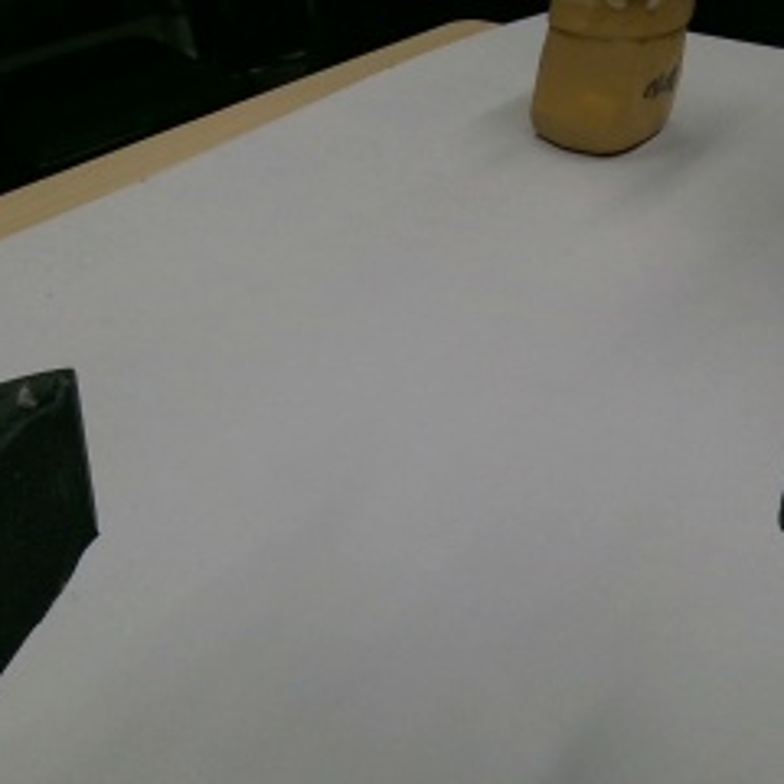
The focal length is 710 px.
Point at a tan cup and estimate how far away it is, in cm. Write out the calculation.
Position in the image: (612, 50)
Edge pixels: (544, 59), (675, 84)
Size in pixels = sqrt((675 - 544)^2 + (84 - 59)^2) = 133 px
Physical size ≈ 7.1 cm
Depth = focal length * physical size / size in pixels = 710 * 7.1 / 133 = 37.9 cm
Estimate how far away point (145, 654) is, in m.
0.192
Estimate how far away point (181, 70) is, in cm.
122.4
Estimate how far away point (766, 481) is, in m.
0.220
